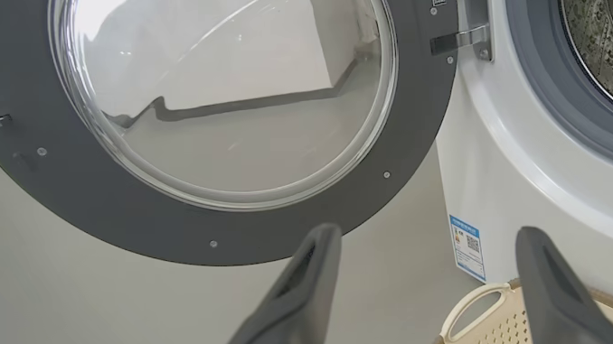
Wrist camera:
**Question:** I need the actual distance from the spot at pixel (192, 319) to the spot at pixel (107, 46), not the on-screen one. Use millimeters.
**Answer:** Approximately 578mm.

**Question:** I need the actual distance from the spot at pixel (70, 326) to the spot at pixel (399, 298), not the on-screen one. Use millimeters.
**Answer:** Approximately 600mm.

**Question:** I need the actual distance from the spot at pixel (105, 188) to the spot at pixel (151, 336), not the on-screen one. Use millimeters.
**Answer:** Approximately 469mm.

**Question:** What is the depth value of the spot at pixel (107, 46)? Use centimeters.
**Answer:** Looks like 37.1cm.

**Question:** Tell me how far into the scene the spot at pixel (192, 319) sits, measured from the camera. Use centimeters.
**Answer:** That's 83.1cm.

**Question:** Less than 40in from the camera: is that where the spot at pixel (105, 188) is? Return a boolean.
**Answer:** True

